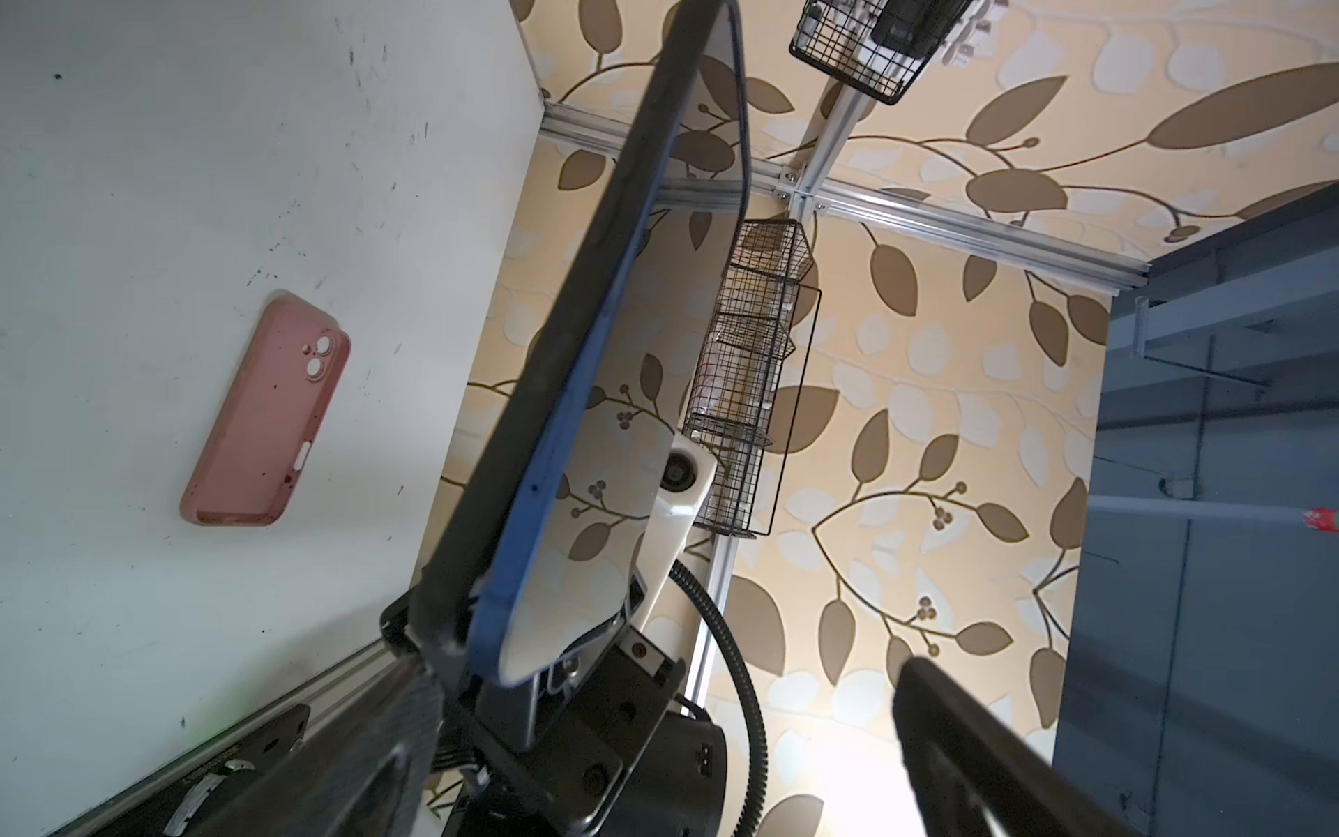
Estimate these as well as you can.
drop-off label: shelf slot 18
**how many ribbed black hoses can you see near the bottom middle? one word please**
one

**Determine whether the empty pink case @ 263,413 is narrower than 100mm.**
Yes.

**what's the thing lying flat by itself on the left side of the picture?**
a pink phone case

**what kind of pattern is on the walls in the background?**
leaves and branches

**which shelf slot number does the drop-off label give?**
the label says shelf slot 18.

